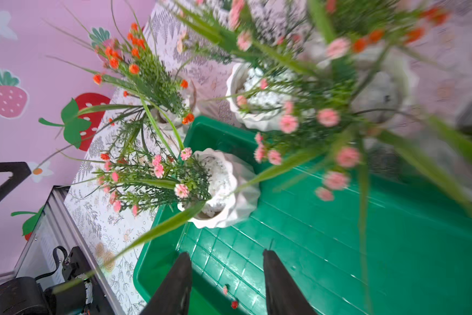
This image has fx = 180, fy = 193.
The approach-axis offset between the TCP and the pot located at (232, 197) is 9.7 centimeters.
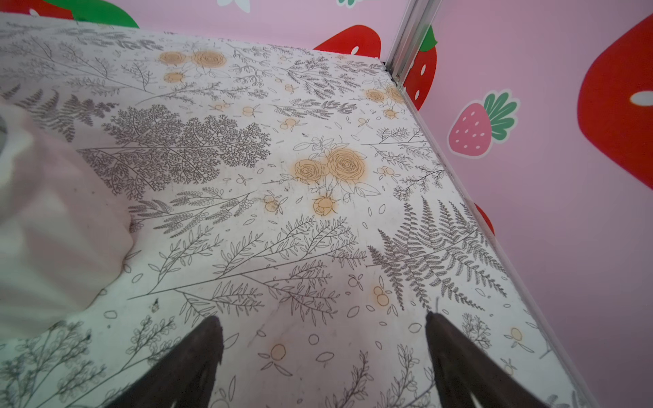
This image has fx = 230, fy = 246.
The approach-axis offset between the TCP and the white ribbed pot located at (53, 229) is 2.4 centimeters.
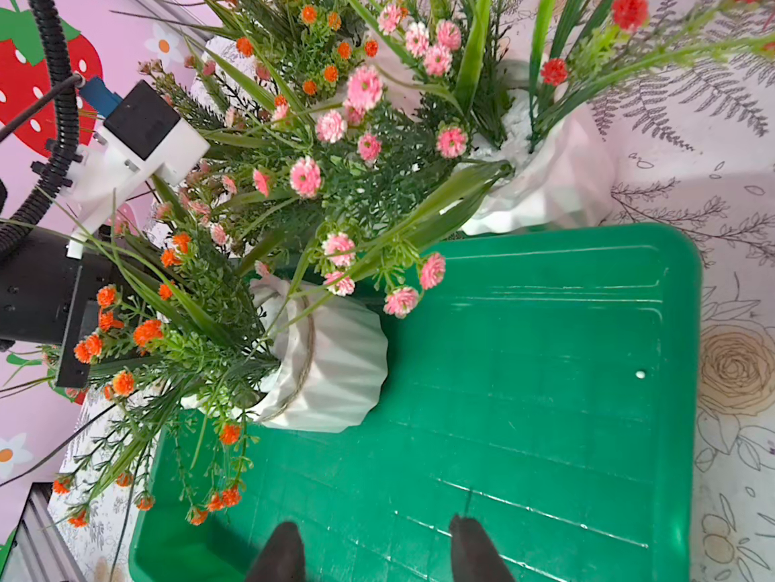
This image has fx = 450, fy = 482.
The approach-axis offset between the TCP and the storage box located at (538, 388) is 14.7 centimeters.
